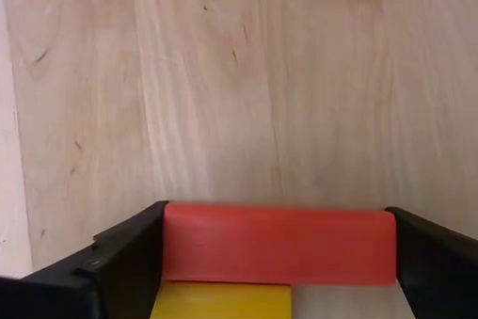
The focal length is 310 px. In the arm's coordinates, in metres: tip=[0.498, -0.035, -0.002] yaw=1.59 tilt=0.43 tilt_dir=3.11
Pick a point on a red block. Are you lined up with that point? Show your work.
Red block: pixel (278, 246)
Spot straight below the gripper: (282, 225)
Gap right in the picture ≈ -0.003 m
Gap up in the picture ≈ -0.005 m
Picture right, in the arm's axes = (cos(yaw), sin(yaw)) = (cos(1.59), sin(1.59)) = (-0.019, 1.000)
Picture up, in the arm's axes = (-sin(yaw), cos(yaw)) = (-1.000, -0.019)
Move = gap right * picture right + gap up * picture up = -0.003 * (-0.019, 1.000) + (-0.005) * (-1.000, -0.019) = (0.005, -0.003) m
Target = tip + move = (0.498, -0.035) + (0.005, -0.003) = (0.503, -0.038) m
Distance to move = sqrt(0.005^2 + (-0.003)^2) = 0.006 m
Lined up (within 0.02 m)? 0.006 < 0.02, so yes
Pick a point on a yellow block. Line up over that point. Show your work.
Yellow block: pixel (219, 311)
Spot straight below the gripper: (282, 225)
Gap right in the picture ≈ -0.021 m
Gap up in the picture ≈ -0.025 m
Picture right, in the arm's axes = (cos(yaw), sin(yaw)) = (cos(1.59), sin(1.59)) = (-0.019, 1.000)
Picture up, in the arm's axes = (-sin(yaw), cos(yaw)) = (-1.000, -0.019)
Move = gap right * picture right + gap up * picture up = -0.021 * (-0.019, 1.000) + (-0.025) * (-1.000, -0.019) = (0.025, -0.021) m
Target = tip + move = (0.498, -0.035) + (0.025, -0.021) = (0.523, -0.056) m
Distance to move = sqrt(0.025^2 + (-0.021)^2) = 0.033 m
Lined up to begin with (within 0.02 m)? 0.033 >= 0.02, so no
